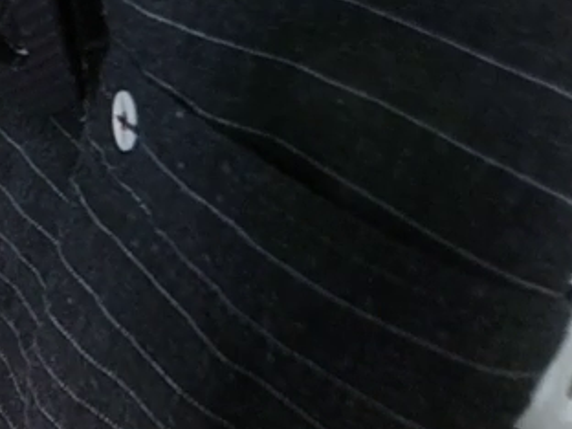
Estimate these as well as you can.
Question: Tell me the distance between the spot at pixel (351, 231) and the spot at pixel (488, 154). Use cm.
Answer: 2.5 cm

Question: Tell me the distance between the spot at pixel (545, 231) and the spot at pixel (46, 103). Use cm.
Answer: 10.4 cm

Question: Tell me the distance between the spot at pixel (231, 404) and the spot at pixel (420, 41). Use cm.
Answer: 7.4 cm

